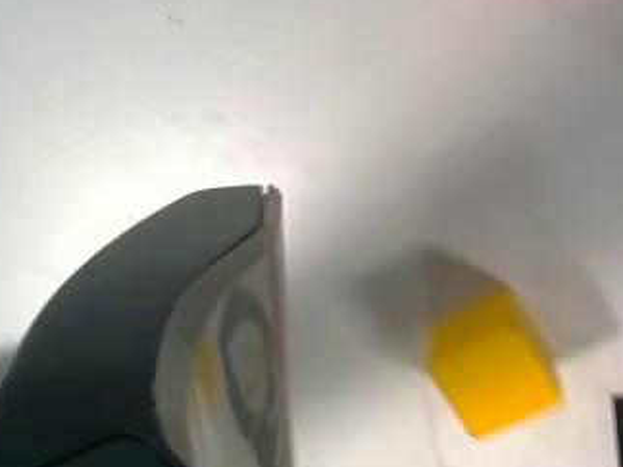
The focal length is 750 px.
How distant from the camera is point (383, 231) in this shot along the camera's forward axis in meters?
0.328

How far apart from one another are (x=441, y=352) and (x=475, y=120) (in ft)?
0.312

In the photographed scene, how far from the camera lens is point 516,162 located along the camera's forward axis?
1.015 ft

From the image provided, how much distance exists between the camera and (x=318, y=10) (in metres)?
0.306

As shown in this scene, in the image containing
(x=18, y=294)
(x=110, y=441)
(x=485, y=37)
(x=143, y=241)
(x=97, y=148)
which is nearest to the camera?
(x=110, y=441)

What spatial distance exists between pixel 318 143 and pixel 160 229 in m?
0.224

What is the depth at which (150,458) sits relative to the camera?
0.225ft

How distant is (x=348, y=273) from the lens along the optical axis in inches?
13.28

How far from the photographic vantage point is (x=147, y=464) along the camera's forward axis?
68 millimetres

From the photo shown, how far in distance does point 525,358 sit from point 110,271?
22.8 cm

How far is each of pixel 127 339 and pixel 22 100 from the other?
0.958 ft

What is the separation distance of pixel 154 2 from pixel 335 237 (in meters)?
0.126

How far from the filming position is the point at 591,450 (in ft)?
1.113

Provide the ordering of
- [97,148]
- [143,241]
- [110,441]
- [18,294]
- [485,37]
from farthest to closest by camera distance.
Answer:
[18,294] > [97,148] > [485,37] > [143,241] > [110,441]

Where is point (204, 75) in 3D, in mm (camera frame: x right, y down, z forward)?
(-46, -67, 322)

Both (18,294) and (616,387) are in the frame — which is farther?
(18,294)

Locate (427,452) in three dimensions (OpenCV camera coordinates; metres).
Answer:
(0.055, 0.104, 0.356)

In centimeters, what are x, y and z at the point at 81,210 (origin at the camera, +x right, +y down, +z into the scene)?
(-11.0, -1.1, 35.3)

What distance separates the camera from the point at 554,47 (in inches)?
11.56

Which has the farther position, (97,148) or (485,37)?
(97,148)

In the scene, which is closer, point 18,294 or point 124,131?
point 124,131

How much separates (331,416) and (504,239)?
119mm

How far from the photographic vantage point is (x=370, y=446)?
361mm
